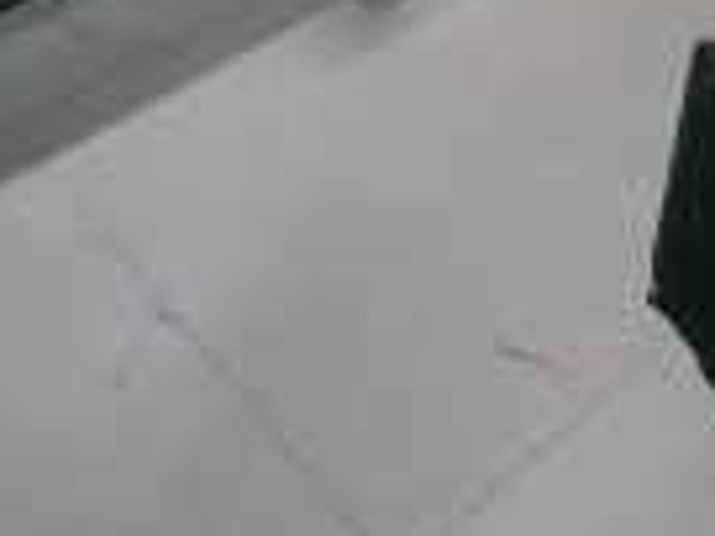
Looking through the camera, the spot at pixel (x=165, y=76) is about 19.4cm away.
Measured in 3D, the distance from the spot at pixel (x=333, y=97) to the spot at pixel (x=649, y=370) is 6.9cm.
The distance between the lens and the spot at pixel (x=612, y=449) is 17.5cm.
